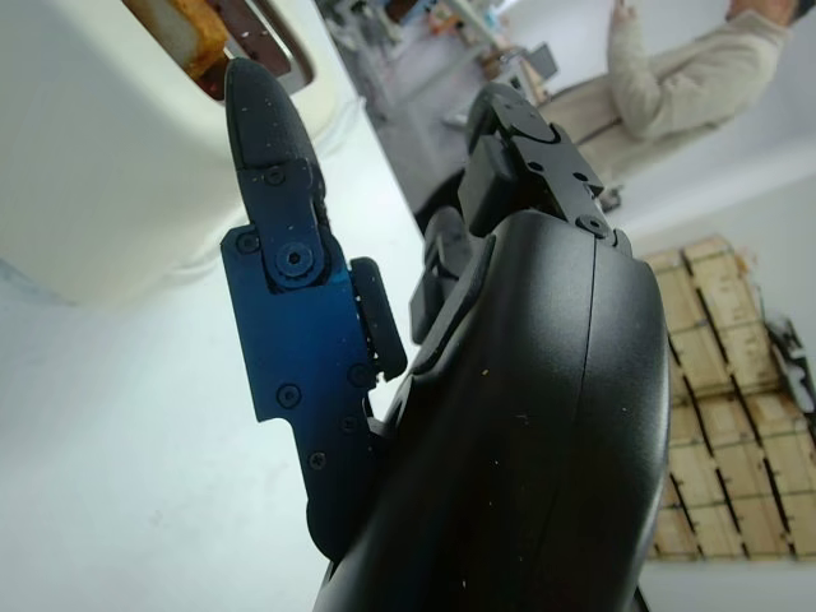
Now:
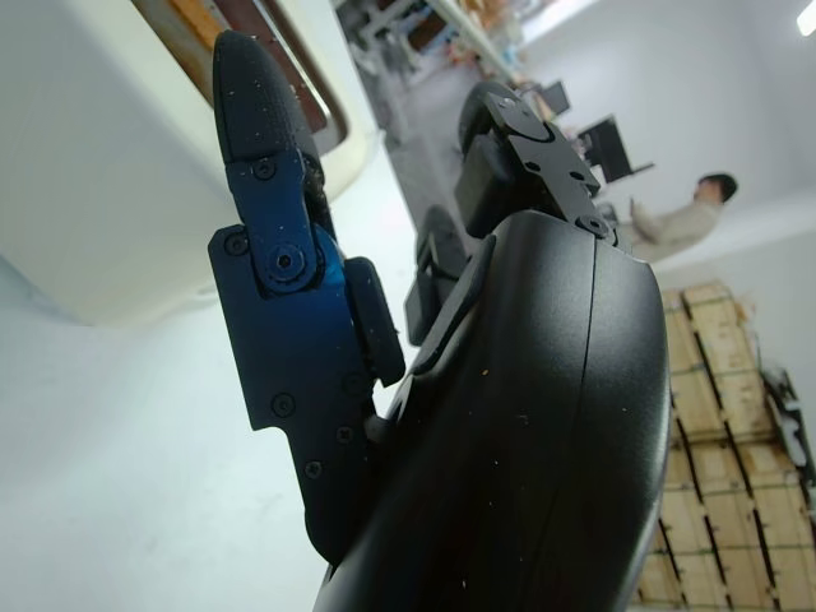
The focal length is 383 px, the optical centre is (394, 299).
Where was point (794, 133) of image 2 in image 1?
[787, 78]
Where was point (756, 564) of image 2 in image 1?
[770, 511]
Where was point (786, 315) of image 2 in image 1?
[787, 264]
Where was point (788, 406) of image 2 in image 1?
[793, 354]
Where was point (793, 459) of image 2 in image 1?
[801, 406]
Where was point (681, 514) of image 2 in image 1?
[692, 468]
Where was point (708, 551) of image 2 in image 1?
[721, 502]
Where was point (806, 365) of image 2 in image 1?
[809, 312]
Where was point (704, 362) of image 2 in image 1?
[707, 318]
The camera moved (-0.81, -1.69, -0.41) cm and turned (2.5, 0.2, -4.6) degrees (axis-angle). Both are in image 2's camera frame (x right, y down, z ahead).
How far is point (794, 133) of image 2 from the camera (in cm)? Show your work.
Same point in image 1: (787, 78)
Lens distortion: too large to triangulate
Depth ≈ 255.0 cm
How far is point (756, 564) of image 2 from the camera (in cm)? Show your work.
Same point in image 1: (770, 511)
Lens distortion: too large to triangulate
Depth ≈ 210.8 cm
